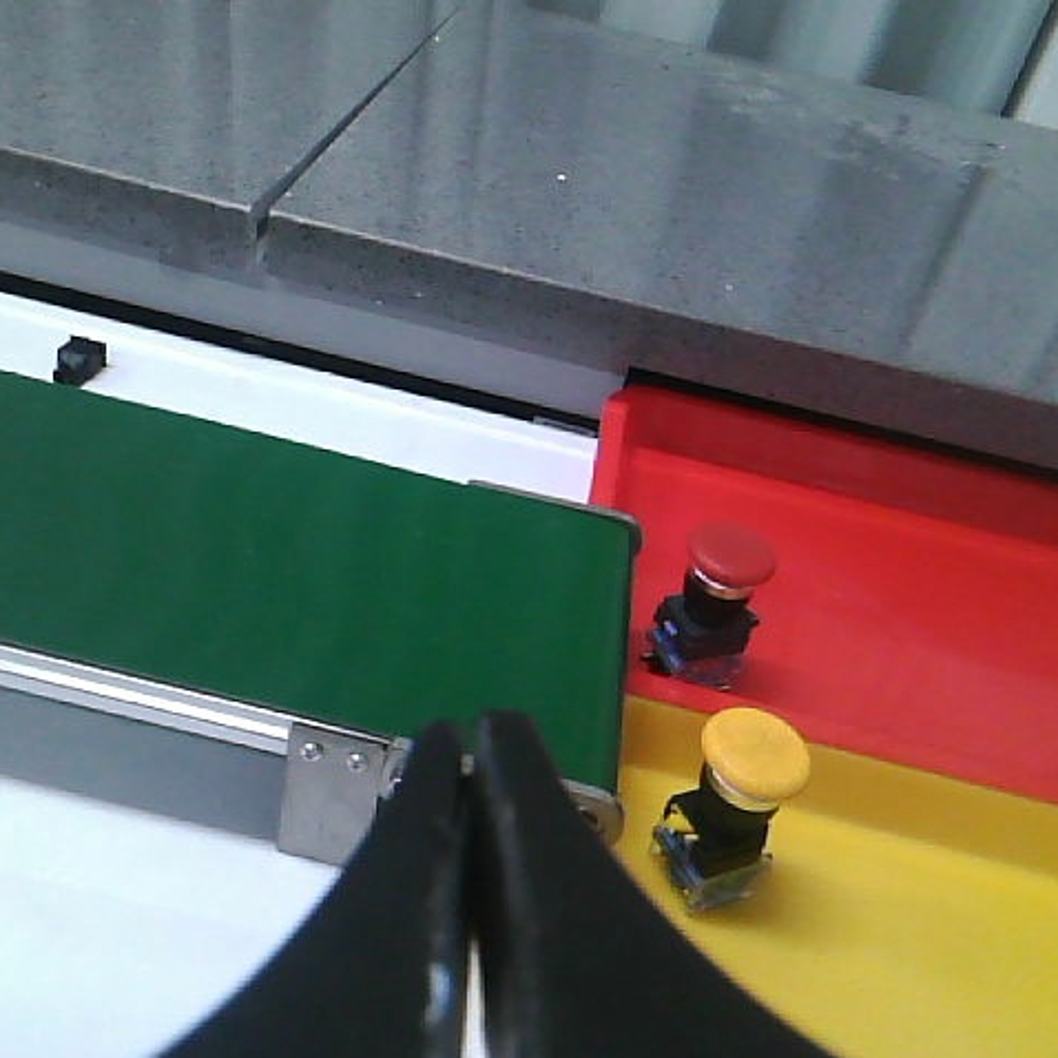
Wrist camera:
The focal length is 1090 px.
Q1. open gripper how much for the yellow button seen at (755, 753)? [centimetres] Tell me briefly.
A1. Around 3.7 centimeters across.

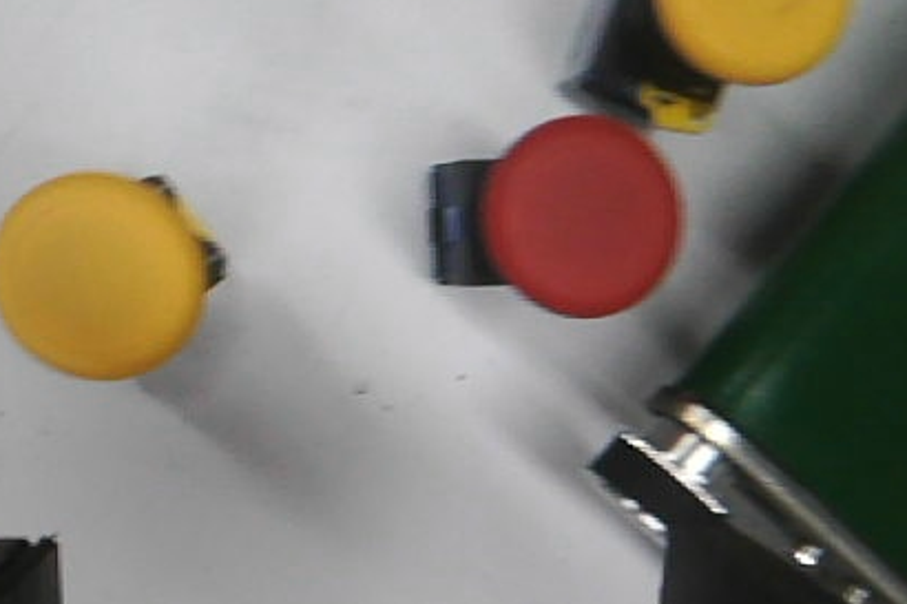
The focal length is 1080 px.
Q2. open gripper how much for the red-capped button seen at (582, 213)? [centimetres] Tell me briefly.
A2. Around 3.8 centimeters across.

